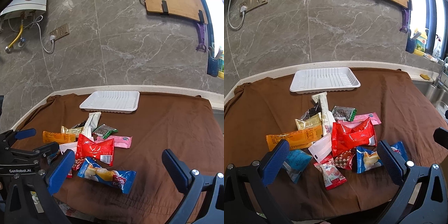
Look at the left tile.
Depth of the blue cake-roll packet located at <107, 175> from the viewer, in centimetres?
Maybe 20.4 centimetres.

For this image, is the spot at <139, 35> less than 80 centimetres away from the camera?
Yes

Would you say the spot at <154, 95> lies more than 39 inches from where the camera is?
No

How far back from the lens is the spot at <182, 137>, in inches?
The depth is 11.4 inches.

